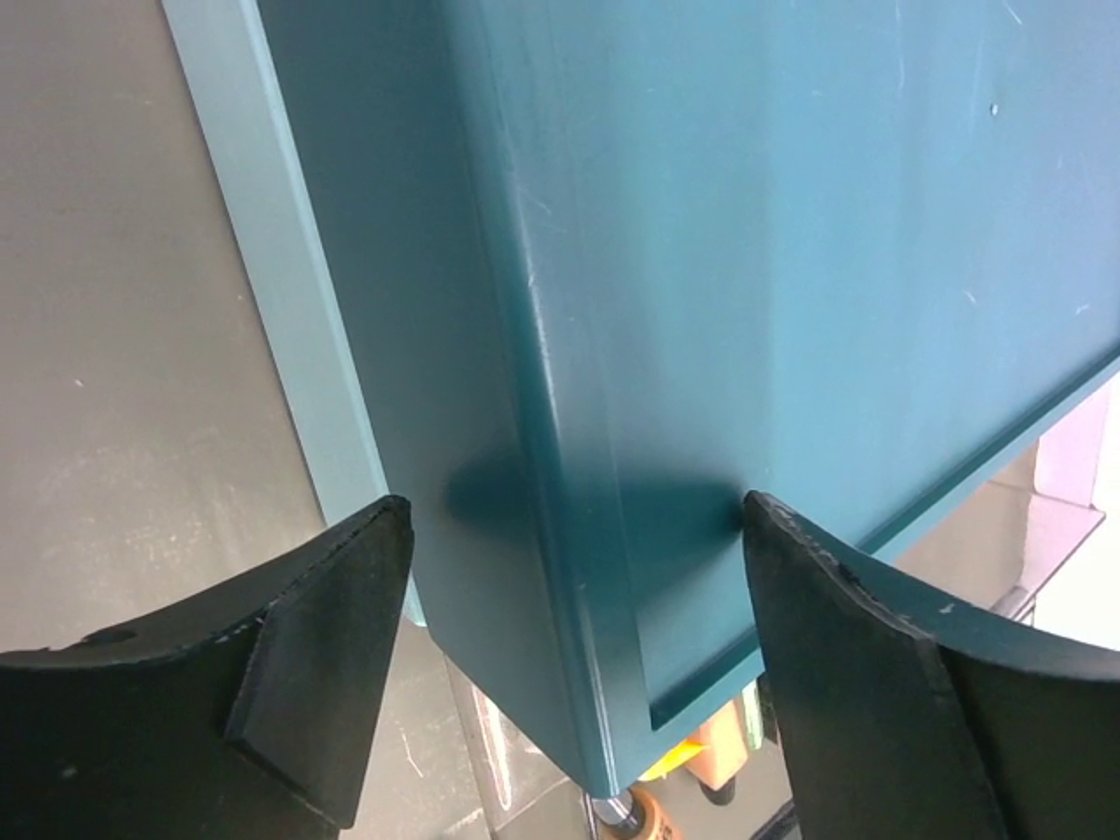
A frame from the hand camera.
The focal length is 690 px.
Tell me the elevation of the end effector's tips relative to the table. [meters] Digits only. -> 0.134
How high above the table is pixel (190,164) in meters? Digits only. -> 0.000
